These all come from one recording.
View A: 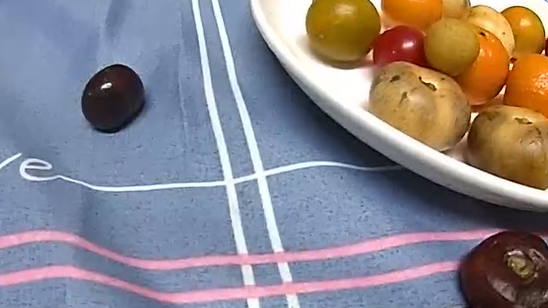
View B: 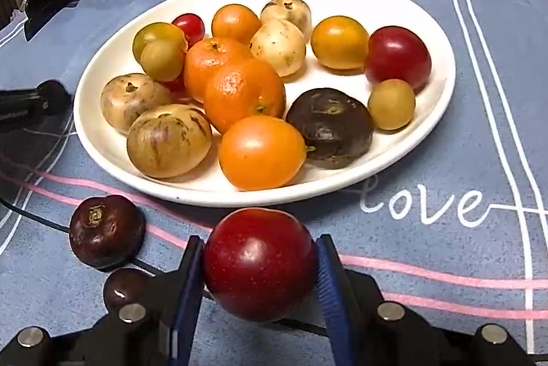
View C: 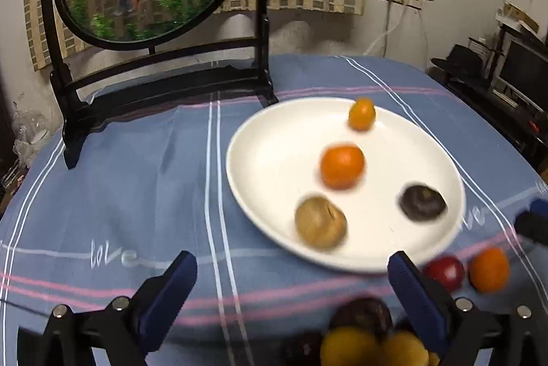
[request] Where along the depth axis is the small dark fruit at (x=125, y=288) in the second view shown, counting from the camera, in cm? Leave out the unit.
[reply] 13.0
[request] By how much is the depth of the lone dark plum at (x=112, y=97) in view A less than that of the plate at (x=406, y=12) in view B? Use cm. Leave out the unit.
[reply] 5.5
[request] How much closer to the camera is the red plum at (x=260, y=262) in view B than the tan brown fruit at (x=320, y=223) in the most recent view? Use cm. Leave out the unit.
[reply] 8.2
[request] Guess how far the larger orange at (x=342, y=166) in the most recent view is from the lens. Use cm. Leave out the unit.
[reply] 22.0
